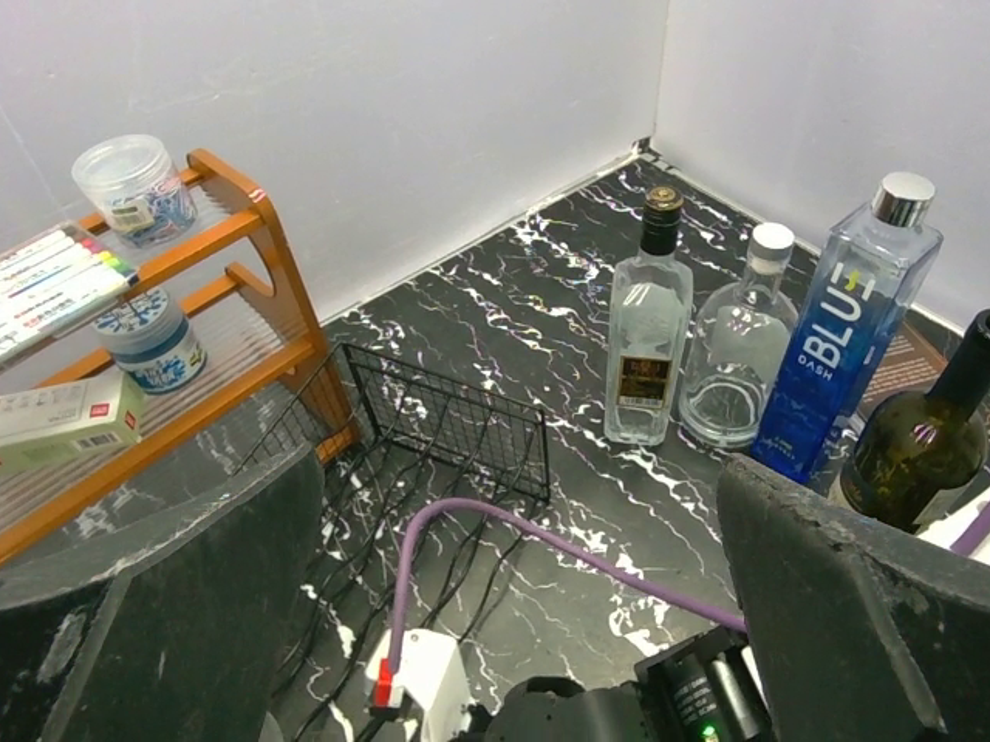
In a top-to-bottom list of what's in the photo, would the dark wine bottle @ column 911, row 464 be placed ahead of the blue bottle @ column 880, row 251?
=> no
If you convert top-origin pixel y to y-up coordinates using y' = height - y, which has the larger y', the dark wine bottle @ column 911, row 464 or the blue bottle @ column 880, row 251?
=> the blue bottle
